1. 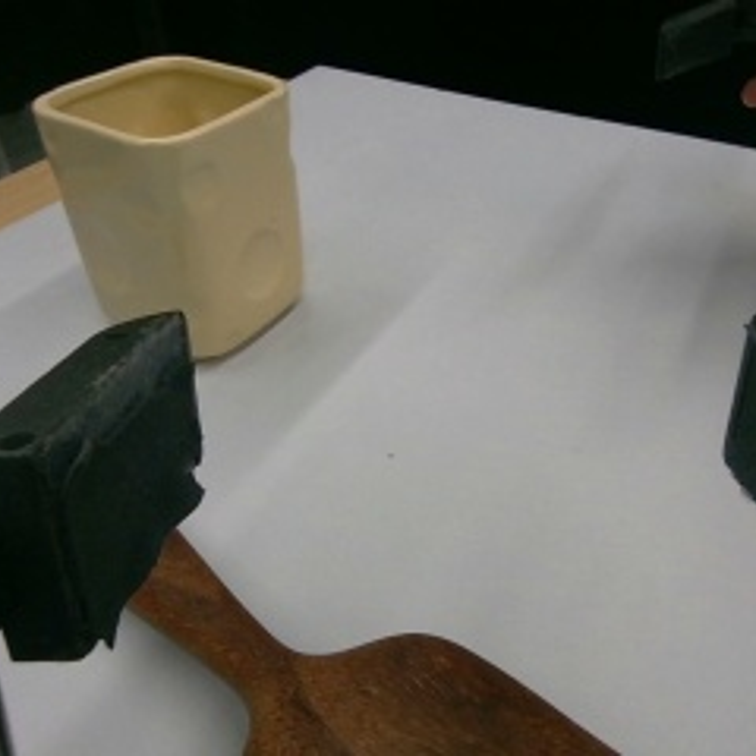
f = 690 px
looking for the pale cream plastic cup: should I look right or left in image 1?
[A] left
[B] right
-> A
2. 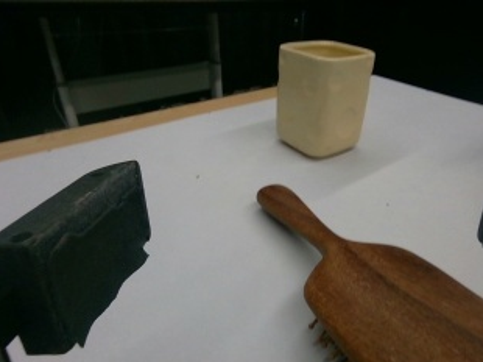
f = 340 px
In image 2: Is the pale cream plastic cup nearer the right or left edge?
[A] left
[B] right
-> B
